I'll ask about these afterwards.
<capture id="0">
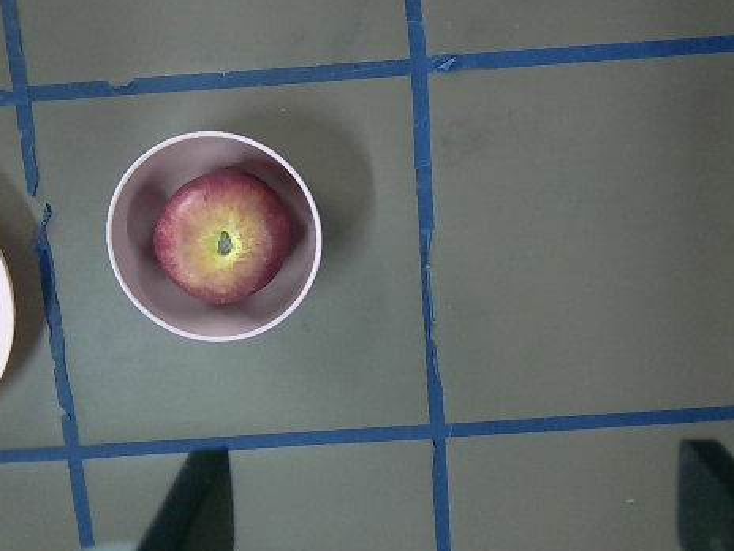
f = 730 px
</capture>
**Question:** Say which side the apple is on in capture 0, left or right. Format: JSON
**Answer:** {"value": "left"}

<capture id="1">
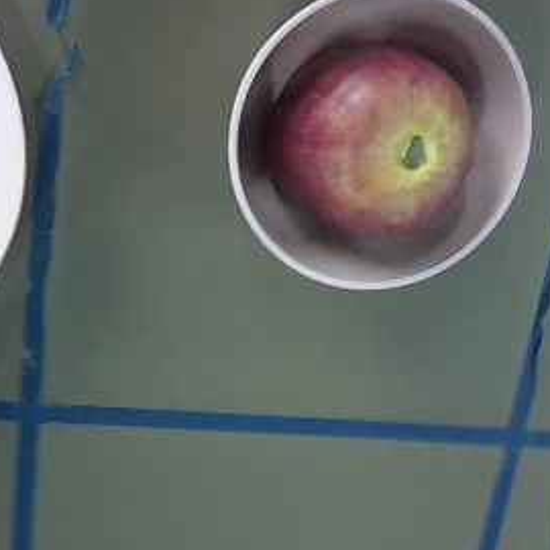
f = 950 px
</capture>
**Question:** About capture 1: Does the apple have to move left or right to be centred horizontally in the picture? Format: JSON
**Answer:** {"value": "left"}

